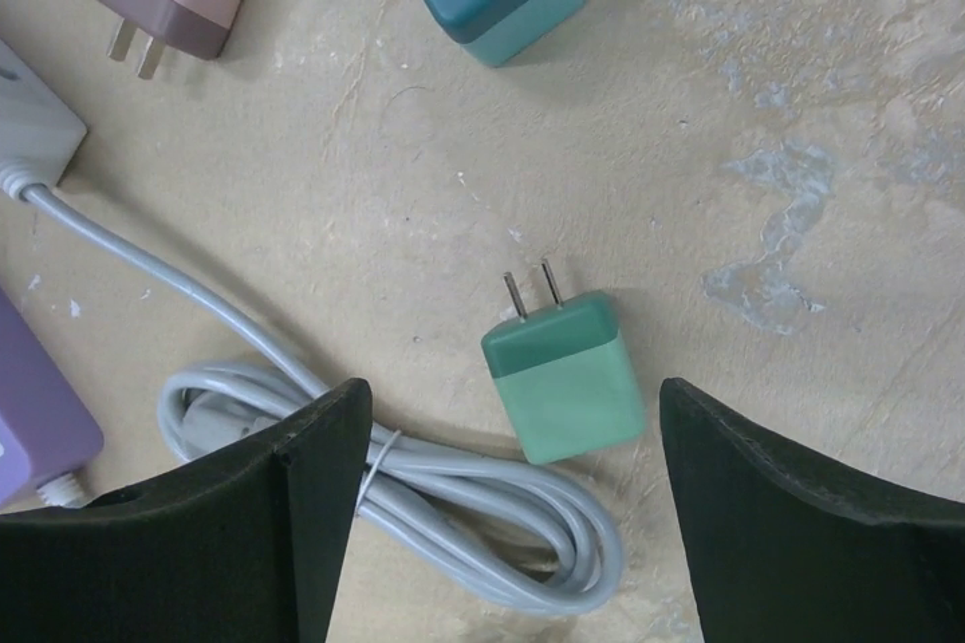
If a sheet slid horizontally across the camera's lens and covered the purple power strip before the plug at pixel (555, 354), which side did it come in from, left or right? left
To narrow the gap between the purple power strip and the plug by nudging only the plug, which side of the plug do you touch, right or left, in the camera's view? right
